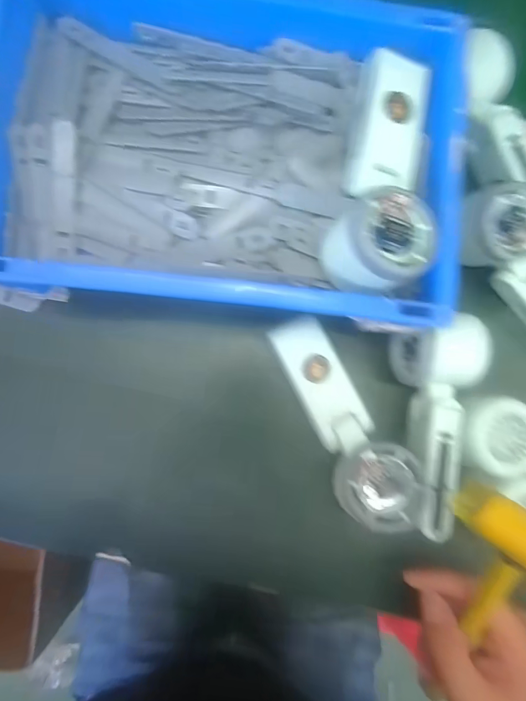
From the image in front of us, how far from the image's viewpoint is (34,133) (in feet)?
0.856

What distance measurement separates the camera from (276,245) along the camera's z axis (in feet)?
0.897

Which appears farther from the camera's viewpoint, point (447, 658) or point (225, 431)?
point (225, 431)

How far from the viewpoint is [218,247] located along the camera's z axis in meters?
0.269

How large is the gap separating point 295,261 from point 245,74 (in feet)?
0.441

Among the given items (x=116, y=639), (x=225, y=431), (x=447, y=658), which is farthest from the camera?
(x=116, y=639)

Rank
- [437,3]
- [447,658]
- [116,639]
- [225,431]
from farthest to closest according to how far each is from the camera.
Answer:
[437,3] > [116,639] > [225,431] > [447,658]

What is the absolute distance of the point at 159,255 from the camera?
26.7cm

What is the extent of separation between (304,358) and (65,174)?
0.682 feet

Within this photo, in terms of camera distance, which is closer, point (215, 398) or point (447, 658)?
point (447, 658)

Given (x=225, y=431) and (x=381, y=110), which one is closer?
(x=381, y=110)

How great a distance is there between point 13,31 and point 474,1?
137.6cm

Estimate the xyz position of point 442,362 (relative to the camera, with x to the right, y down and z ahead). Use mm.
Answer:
(135, 9, 300)

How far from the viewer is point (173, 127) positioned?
278 mm

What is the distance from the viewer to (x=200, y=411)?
1.275 feet

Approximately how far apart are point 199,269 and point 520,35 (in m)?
1.392

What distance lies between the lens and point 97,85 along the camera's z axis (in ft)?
0.926

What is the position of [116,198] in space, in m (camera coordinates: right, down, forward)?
(-0.099, -0.102, 0.271)

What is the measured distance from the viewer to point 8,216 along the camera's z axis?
259mm

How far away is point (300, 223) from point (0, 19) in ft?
0.709

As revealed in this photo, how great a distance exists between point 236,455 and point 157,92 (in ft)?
1.011

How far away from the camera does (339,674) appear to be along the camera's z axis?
45.9cm

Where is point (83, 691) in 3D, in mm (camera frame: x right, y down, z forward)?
(-207, 394, 467)
